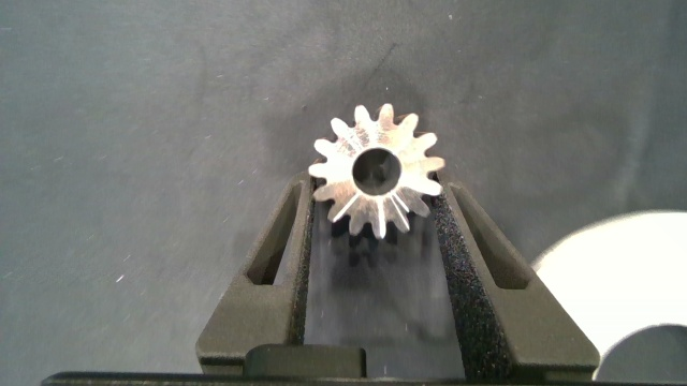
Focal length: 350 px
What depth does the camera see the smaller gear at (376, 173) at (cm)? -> The camera is 12.6 centimeters from the smaller gear at (376, 173).
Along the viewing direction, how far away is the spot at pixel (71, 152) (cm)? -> 13.5 centimeters or so.
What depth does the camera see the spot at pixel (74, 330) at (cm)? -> I'd estimate 14.8 centimeters.
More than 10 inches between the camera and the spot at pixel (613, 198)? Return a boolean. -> false
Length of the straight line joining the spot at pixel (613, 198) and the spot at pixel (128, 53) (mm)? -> About 195 millimeters.
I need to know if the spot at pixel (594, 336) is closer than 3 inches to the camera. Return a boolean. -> false
